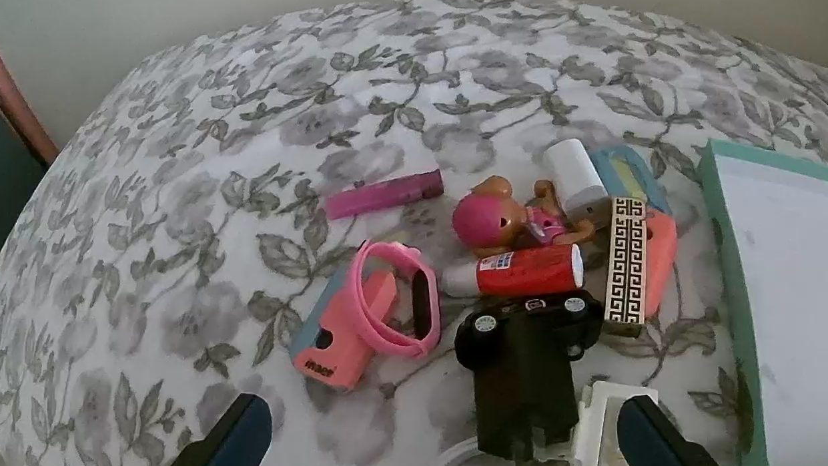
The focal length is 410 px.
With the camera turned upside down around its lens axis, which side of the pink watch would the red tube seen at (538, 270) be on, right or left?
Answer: Left.
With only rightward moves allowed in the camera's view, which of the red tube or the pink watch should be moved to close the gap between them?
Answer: The pink watch.
